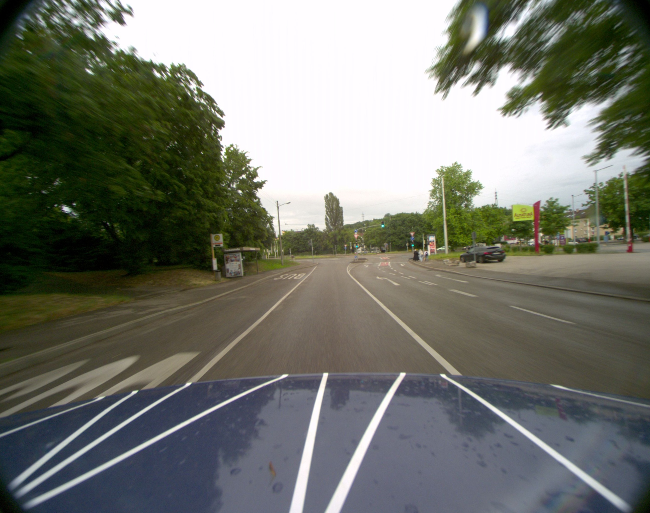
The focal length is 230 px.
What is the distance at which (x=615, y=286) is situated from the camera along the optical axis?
7.52 metres

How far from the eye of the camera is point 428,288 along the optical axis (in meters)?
9.93

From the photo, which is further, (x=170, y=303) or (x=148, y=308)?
(x=170, y=303)

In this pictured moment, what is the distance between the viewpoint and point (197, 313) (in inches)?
300

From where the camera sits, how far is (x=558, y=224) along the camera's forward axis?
86.1 ft

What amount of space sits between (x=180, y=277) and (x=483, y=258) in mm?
23382

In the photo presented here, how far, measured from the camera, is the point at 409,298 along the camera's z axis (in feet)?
26.8

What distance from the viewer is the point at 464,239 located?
3918cm

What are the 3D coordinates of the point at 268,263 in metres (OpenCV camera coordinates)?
(-8.24, 0.61, 32.62)

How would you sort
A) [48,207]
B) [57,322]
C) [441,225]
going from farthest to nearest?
[441,225] → [48,207] → [57,322]

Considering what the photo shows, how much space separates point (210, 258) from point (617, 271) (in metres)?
23.8

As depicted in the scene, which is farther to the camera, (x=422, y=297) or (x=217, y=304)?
(x=217, y=304)

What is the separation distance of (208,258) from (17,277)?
35.5 feet

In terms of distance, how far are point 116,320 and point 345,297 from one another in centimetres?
724

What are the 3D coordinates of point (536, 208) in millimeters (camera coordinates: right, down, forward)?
(21190, -5115, 22997)

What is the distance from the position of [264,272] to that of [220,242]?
9457 millimetres

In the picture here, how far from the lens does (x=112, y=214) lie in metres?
11.0

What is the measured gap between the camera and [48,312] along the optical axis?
6814 millimetres

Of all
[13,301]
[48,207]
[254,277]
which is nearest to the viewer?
[13,301]

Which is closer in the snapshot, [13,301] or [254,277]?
[13,301]

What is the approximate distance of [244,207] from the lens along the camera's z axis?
79.7 feet

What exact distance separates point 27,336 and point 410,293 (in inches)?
437

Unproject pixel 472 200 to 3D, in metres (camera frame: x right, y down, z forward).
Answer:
(26.94, -10.73, 42.05)
